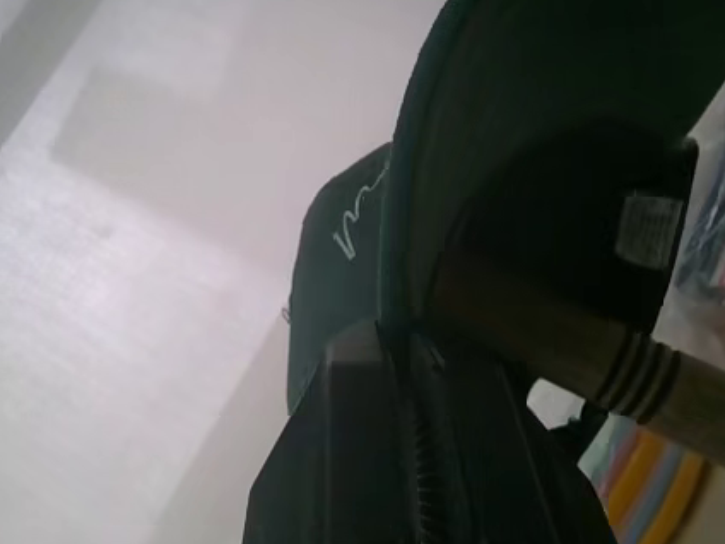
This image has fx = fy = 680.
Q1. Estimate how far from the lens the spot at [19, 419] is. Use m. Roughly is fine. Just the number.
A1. 0.69

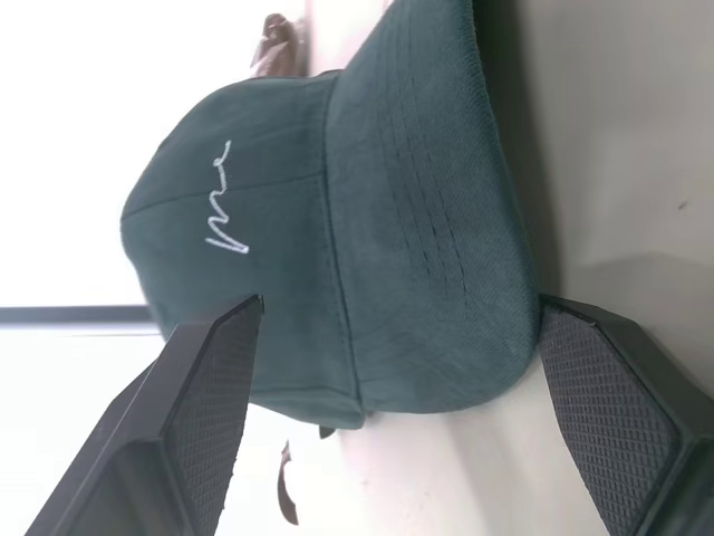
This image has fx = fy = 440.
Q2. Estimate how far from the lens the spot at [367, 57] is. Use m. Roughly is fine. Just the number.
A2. 0.13

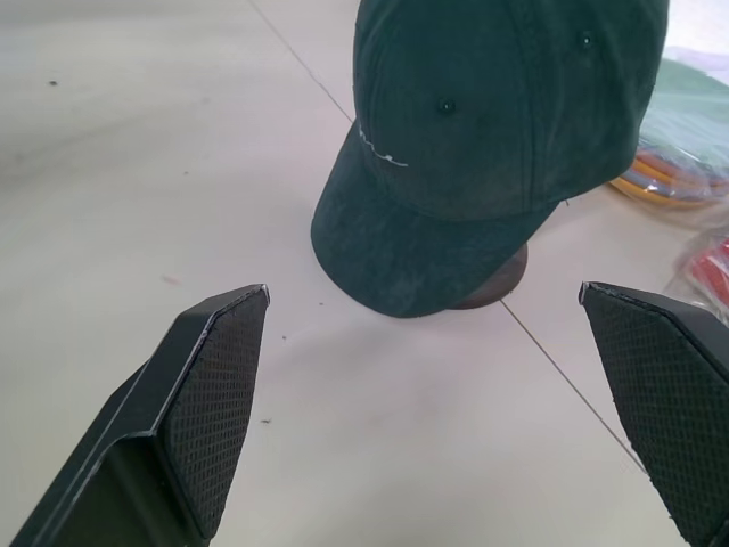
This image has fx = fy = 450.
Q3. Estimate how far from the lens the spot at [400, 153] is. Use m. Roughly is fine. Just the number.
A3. 0.21

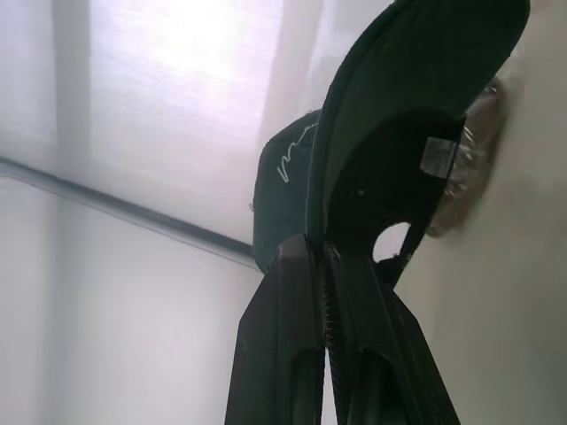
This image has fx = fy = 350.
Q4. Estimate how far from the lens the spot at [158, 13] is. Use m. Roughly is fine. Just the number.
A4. 0.78

